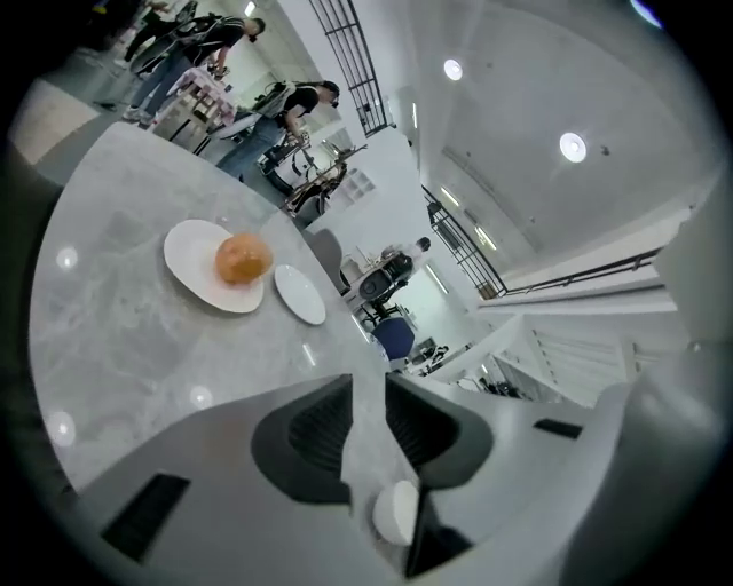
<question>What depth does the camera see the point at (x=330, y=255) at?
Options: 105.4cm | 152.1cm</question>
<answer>105.4cm</answer>
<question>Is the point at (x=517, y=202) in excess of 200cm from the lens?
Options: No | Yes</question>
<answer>Yes</answer>
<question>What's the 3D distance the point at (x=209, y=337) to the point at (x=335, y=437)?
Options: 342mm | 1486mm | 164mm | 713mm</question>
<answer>164mm</answer>
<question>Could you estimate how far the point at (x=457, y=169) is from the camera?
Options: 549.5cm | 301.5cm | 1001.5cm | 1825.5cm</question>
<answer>549.5cm</answer>
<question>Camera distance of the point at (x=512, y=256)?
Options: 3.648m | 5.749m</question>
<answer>5.749m</answer>
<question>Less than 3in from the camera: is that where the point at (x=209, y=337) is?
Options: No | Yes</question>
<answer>No</answer>
